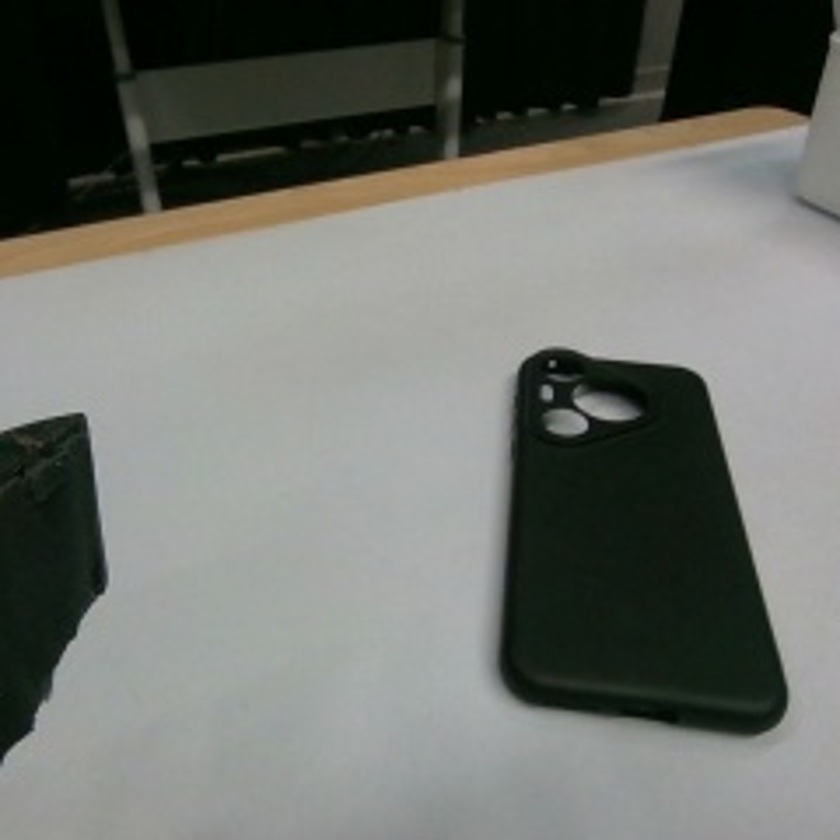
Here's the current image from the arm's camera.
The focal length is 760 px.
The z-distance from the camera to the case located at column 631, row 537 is 24.4 cm.
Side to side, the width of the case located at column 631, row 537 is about 7.6 cm.
